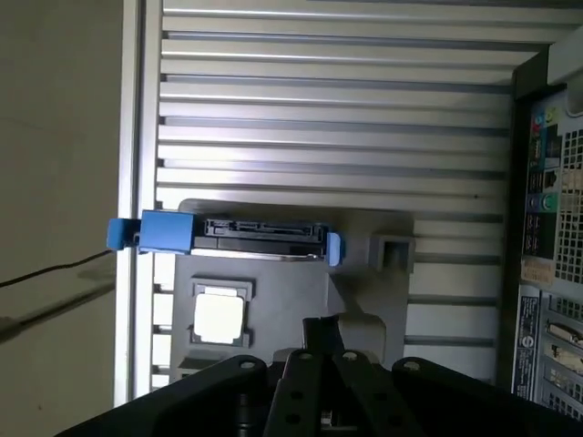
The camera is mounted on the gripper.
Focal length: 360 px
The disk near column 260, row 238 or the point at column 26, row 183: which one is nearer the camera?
The disk near column 260, row 238.

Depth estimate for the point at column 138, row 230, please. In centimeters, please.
19.4 centimeters.

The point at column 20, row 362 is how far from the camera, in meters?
1.183 meters.

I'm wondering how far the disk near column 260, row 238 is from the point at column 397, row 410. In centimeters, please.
11.4 centimeters.

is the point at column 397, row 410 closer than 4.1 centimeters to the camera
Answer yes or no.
No.

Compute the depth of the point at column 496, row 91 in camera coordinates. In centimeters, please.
32.7 centimeters.

